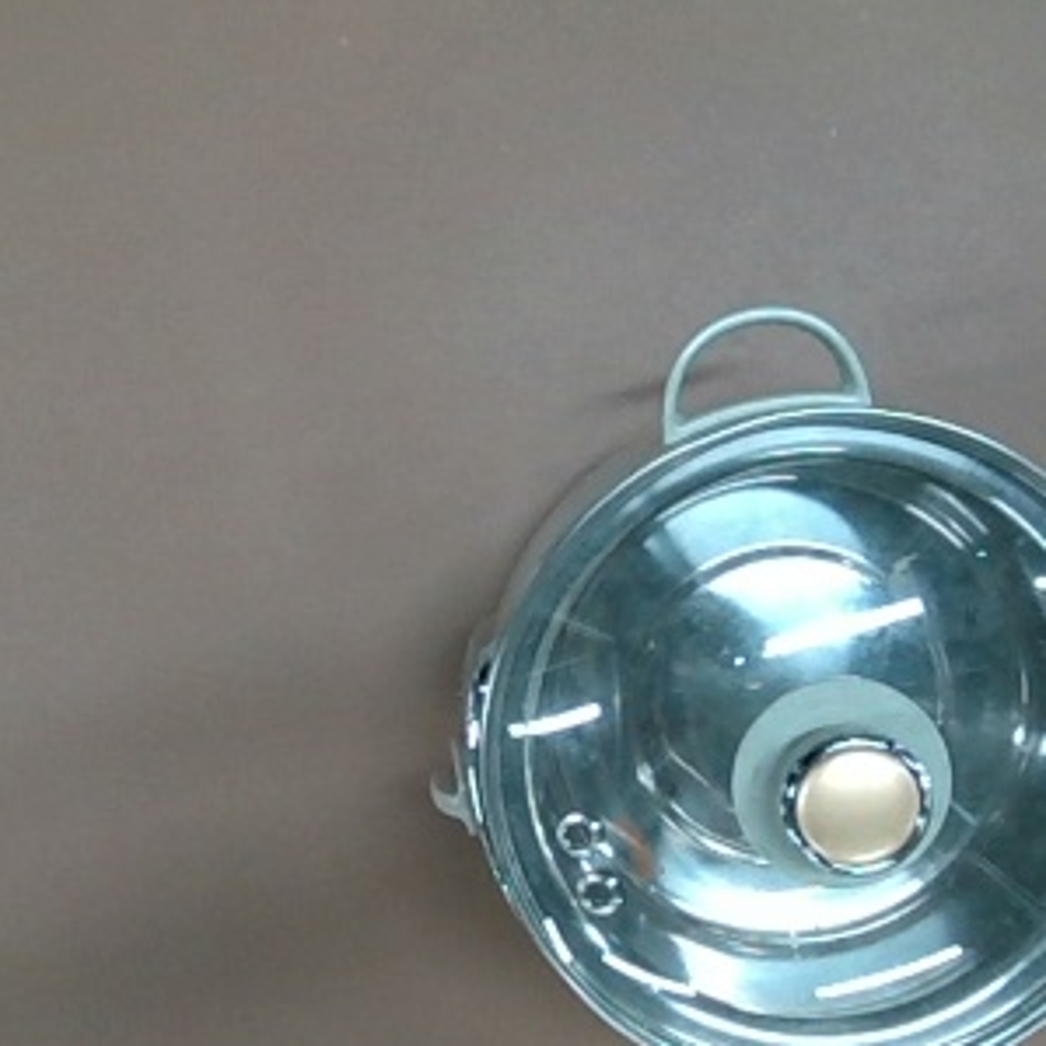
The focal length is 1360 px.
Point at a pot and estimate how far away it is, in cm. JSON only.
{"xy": [820, 764], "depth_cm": 41.2}
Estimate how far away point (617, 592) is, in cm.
54.7
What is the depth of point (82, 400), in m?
0.588
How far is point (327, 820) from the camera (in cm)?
61.0
